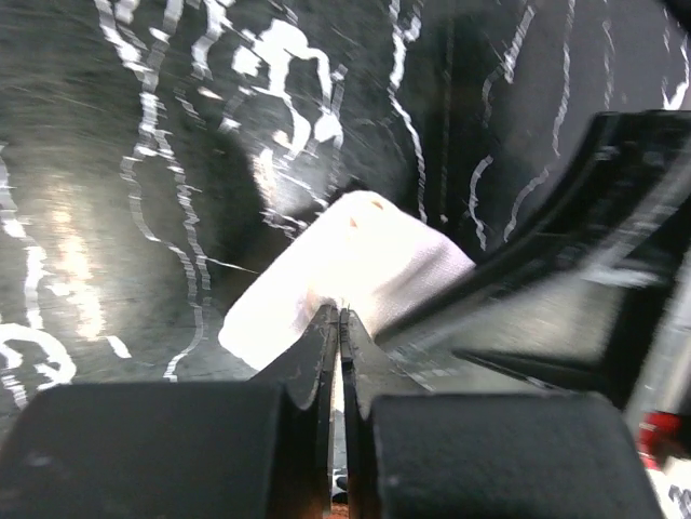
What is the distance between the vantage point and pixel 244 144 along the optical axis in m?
0.143

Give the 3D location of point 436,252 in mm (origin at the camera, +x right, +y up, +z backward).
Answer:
(35, 4, -164)

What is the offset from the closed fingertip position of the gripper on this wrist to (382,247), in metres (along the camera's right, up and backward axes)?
(0.015, 0.026, -0.012)

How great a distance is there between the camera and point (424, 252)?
0.163 m

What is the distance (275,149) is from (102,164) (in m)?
0.055

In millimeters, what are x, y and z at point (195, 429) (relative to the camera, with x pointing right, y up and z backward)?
(-12, -13, -32)

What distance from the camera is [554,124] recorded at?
18.3cm

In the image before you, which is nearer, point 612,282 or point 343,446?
point 612,282

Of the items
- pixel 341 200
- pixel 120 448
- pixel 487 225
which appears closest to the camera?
pixel 120 448

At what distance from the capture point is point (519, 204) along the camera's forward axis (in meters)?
0.190

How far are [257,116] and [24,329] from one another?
0.105 metres

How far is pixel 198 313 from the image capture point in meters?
0.156

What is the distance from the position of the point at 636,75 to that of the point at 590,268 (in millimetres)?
139

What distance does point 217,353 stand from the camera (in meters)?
0.164

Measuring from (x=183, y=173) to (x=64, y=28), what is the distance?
4.9cm

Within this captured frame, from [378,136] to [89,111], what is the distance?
0.095 meters

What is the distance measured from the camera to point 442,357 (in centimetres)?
13.5

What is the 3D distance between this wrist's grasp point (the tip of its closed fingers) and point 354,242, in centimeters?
2.9

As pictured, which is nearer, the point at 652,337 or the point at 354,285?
the point at 652,337

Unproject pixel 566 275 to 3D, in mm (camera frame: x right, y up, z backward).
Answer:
(58, -3, -110)

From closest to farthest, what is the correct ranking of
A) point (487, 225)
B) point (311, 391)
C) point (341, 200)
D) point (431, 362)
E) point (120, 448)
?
point (120, 448) < point (311, 391) < point (431, 362) < point (341, 200) < point (487, 225)

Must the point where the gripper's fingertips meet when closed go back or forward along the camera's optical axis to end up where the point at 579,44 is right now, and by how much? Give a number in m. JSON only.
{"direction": "forward", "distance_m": 0.025}

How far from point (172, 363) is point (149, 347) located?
1.1 centimetres

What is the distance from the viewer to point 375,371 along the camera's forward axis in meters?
0.089

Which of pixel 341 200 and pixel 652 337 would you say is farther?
pixel 341 200

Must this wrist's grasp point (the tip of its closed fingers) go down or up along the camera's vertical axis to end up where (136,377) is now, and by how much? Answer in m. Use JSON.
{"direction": "down", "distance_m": 0.023}

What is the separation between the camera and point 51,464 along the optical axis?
0.100 ft
